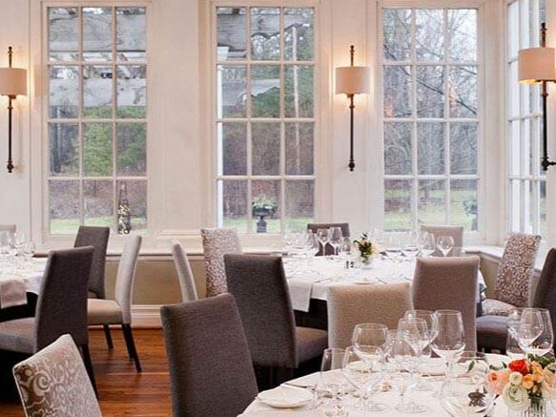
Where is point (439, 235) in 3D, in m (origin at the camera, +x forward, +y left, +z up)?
(5.90, -1.21, -0.20)

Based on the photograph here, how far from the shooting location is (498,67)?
6715mm

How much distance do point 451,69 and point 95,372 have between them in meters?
3.89

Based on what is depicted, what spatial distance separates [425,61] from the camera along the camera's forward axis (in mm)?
6783

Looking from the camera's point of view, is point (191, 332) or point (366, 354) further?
point (191, 332)

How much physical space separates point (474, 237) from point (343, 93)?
5.61ft

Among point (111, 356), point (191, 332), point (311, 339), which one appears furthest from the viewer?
point (111, 356)

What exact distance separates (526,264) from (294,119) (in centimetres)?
249

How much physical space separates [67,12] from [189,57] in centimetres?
117

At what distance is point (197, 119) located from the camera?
259 inches

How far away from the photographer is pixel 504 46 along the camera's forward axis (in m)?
6.61

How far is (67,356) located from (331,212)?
4735 mm

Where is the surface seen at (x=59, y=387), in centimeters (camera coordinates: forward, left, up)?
(204, 57, -46)

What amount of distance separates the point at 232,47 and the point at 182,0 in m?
0.59

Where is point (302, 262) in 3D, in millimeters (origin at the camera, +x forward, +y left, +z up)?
(5128, -161, -352)

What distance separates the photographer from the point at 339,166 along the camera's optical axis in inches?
265

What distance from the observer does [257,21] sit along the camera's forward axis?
6.72m

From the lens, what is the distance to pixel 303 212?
683 centimetres

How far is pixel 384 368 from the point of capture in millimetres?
2140

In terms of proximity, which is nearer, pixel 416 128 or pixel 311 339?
pixel 311 339

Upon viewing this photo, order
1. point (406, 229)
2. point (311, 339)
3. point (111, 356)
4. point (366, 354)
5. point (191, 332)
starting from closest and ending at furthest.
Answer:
point (366, 354) → point (191, 332) → point (311, 339) → point (111, 356) → point (406, 229)

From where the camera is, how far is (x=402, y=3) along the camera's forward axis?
22.0 feet

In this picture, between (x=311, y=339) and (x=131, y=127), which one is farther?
(x=131, y=127)
